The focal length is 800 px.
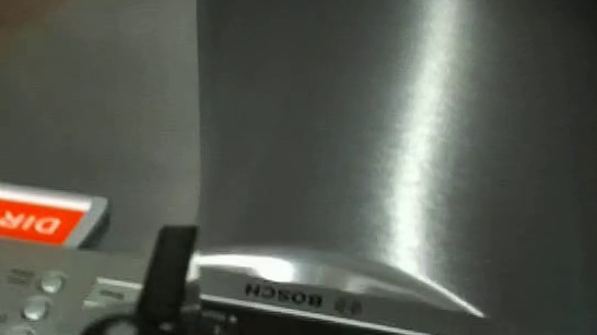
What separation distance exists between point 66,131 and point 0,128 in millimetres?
41

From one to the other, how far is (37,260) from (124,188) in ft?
0.328

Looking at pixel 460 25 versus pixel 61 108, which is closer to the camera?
pixel 61 108

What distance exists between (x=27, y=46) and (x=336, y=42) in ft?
0.867

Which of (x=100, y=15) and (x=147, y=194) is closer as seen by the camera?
(x=147, y=194)

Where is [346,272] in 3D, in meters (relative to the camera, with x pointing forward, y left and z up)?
(0.398, -0.023, -0.052)

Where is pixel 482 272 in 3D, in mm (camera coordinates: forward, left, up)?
(410, -93, -53)

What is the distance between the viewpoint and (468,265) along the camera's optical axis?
0.412 meters

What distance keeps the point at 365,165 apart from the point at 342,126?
57mm

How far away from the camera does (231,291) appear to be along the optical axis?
347mm

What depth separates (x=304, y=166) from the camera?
495 millimetres

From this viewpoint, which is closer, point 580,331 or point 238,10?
point 580,331

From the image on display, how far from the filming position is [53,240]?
38.7cm

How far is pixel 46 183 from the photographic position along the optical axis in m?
0.449

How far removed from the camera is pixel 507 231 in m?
0.446

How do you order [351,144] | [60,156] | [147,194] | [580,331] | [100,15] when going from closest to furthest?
1. [580,331]
2. [147,194]
3. [60,156]
4. [351,144]
5. [100,15]

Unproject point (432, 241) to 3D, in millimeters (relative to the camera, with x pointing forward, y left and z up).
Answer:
(431, -71, -40)

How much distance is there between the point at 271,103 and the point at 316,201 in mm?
141

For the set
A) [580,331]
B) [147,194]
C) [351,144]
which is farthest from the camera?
[351,144]

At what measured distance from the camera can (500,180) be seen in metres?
0.498

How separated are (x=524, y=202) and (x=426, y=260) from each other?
95mm

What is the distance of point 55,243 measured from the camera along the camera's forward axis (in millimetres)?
372

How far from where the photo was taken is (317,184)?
0.477 metres
